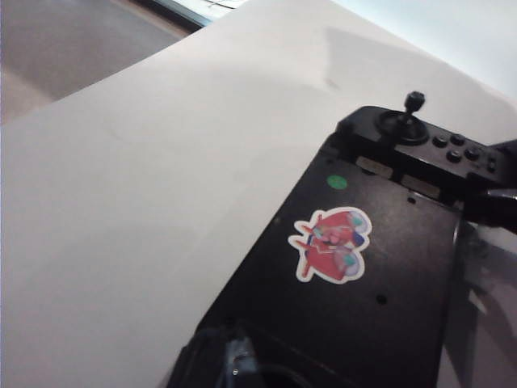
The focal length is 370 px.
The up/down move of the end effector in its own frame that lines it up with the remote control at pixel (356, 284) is 2.4 cm down.
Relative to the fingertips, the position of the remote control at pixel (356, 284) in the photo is higher.
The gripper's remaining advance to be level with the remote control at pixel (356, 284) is 4.8 cm.
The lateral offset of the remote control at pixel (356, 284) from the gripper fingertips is 4.6 cm to the right.
